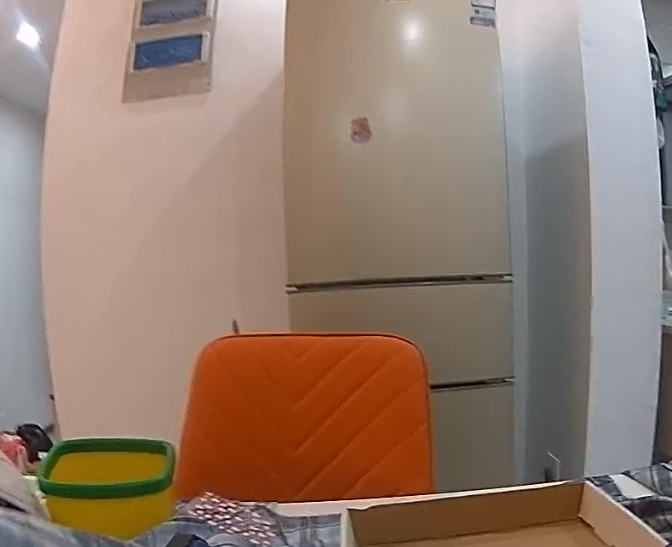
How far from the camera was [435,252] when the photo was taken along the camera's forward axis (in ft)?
3.803

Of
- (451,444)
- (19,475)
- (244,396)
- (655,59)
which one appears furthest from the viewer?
(655,59)

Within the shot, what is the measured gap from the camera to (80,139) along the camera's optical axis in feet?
5.392

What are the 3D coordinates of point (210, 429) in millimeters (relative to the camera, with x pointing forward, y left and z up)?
(683, 178, -205)

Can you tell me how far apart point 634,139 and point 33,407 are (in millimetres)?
3437

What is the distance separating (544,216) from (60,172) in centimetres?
162.7

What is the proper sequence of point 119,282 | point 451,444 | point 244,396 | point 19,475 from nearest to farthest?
point 19,475 → point 244,396 → point 451,444 → point 119,282

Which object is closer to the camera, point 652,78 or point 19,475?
point 19,475

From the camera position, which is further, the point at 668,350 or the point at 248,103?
the point at 248,103

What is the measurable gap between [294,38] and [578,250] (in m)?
0.922

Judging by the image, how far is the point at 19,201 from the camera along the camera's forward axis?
9.699 ft

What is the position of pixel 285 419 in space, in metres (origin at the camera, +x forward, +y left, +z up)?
(0.652, 0.067, -0.184)

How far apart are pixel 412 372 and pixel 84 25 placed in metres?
1.838

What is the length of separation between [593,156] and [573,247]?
272 millimetres

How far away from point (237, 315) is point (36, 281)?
7.296 ft

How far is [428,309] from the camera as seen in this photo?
1.158 metres

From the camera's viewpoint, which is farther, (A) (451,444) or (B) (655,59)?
(B) (655,59)

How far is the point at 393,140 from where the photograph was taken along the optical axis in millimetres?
1161

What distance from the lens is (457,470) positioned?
1.159 meters

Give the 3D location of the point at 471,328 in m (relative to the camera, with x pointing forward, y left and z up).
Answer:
(1.161, -0.310, -0.123)

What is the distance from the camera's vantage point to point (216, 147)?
1.648 metres

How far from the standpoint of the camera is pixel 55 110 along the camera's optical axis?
164.3cm

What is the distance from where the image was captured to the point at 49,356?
163.5 centimetres
